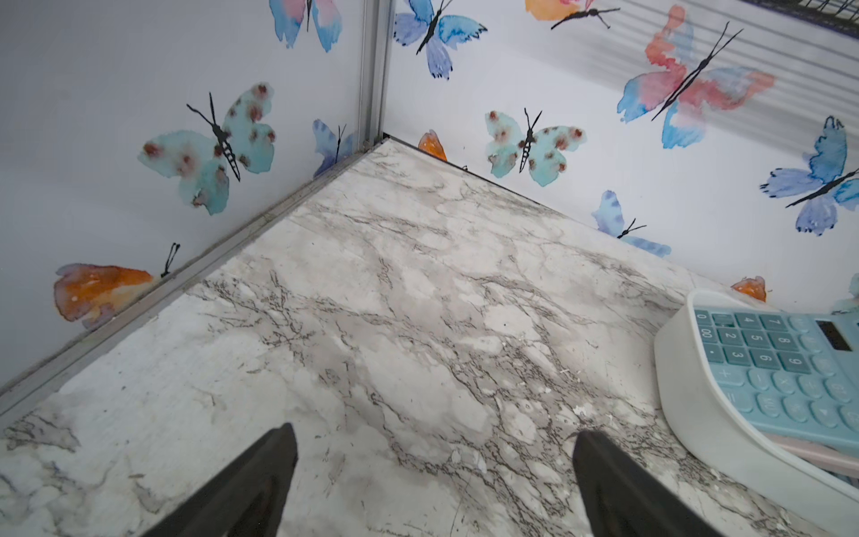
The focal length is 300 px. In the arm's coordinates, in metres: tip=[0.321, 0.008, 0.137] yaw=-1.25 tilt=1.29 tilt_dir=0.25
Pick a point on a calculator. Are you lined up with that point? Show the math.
Calculator: pixel (781, 368)
Where the gripper would land if lowered vertically: (380, 523)
Offset right in the picture ~ 0.302 m
Offset up in the picture ~ 0.093 m
Picture right, in the arm's axes = (cos(yaw), sin(yaw)) = (cos(-1.25), sin(-1.25)) = (0.315, -0.949)
Picture up, in the arm's axes = (-sin(yaw), cos(yaw)) = (0.949, 0.315)
Move = offset right * picture right + offset up * picture up = 0.302 * (0.315, -0.949) + 0.093 * (0.949, 0.315) = (0.183, -0.257) m
New position = tip + move = (0.321, 0.008) + (0.183, -0.257) = (0.504, -0.249) m
Length of the move = sqrt(0.183**2 + (-0.257)**2) = 0.315 m
Lined up (within 0.02 m)? 0.315 >= 0.02, so no
